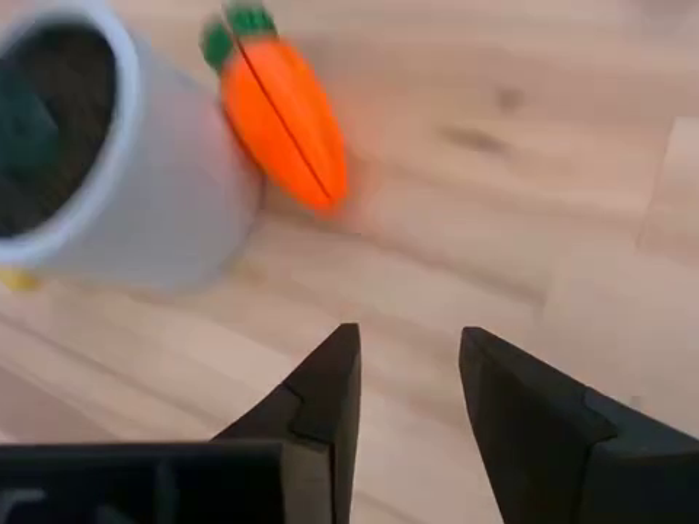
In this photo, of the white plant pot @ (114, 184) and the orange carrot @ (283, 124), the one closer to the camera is the white plant pot.
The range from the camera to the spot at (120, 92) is 14.3 cm.
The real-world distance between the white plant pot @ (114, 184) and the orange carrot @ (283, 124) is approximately 6.0 cm.
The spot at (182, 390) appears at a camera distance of 20.8 cm.
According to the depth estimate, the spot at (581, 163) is 16.5 cm from the camera.
